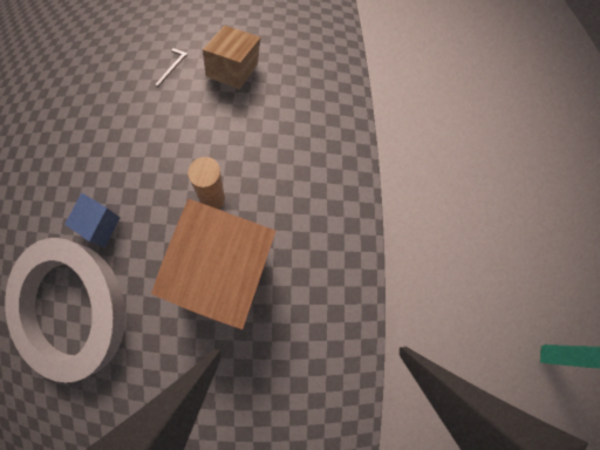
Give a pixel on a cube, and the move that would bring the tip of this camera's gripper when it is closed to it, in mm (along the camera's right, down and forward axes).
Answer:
[231, 56], offset (-64, -208, 80)

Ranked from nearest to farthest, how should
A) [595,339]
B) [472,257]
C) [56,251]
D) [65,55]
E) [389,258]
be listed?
[56,251] < [65,55] < [389,258] < [472,257] < [595,339]

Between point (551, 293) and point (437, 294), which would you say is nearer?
point (437, 294)

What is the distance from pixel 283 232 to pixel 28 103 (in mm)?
316

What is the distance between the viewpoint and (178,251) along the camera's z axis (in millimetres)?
149

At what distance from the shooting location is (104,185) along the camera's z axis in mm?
218

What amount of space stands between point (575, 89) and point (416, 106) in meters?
1.950

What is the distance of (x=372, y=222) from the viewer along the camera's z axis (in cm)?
25.2

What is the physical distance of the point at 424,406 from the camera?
0.806m

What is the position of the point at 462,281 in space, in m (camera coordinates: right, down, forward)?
(0.559, 0.196, 0.928)

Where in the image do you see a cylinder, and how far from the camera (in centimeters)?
(208, 182), 17.8 centimeters

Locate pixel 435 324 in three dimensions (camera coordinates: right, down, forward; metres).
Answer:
(0.438, 0.320, 0.876)

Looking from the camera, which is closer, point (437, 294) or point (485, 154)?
point (437, 294)

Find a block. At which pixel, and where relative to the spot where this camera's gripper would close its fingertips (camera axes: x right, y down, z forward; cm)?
(213, 264), offset (-5.0, -4.6, 0.7)

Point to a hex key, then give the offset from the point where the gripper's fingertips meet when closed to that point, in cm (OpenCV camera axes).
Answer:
[175,65], offset (-12.8, -22.3, 10.7)

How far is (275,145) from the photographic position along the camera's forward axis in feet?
0.828

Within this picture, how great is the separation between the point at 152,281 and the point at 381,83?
1121mm

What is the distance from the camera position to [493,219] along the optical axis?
1.016 meters

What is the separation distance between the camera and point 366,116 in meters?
0.277

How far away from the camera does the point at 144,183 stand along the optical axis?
225 millimetres

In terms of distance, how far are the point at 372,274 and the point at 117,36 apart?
1.206 ft
